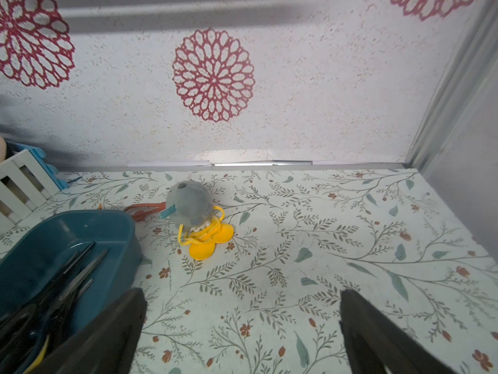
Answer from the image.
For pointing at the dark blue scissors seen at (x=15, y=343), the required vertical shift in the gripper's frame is down.
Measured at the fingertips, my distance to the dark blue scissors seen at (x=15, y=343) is 30.9 cm.
